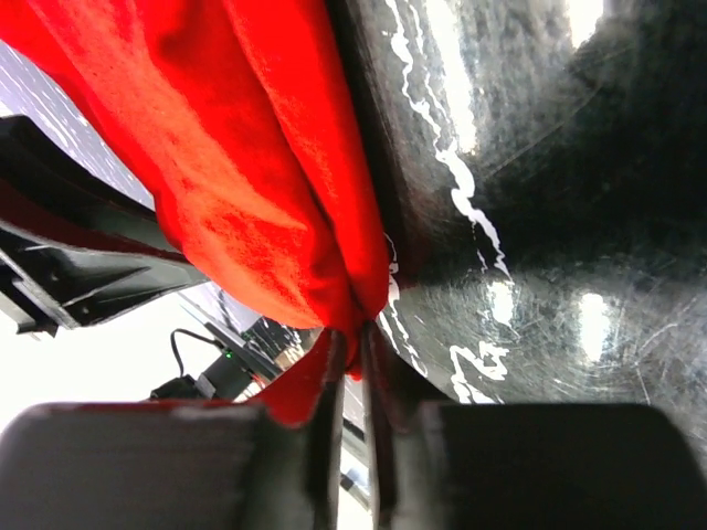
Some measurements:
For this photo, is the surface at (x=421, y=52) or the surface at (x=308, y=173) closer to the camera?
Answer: The surface at (x=421, y=52).
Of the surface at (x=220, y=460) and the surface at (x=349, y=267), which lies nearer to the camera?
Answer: The surface at (x=220, y=460).
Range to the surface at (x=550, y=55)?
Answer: About 6.1 centimeters.
